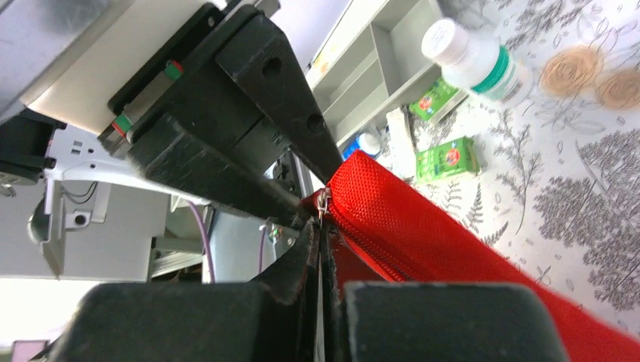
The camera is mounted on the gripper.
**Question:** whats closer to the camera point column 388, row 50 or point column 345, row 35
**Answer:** In the depth comparison of point column 388, row 50 and point column 345, row 35, the closer one is point column 388, row 50.

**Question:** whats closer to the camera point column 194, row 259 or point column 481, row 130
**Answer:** In the depth comparison of point column 194, row 259 and point column 481, row 130, the closer one is point column 481, row 130.

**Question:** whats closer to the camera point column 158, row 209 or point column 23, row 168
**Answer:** In the depth comparison of point column 158, row 209 and point column 23, row 168, the closer one is point column 23, row 168.

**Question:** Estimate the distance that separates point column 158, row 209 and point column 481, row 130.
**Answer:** The direct distance between point column 158, row 209 and point column 481, row 130 works out to 2.544 meters.

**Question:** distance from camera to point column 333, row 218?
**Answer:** The estimated depth of point column 333, row 218 from the camera is 0.128 meters.

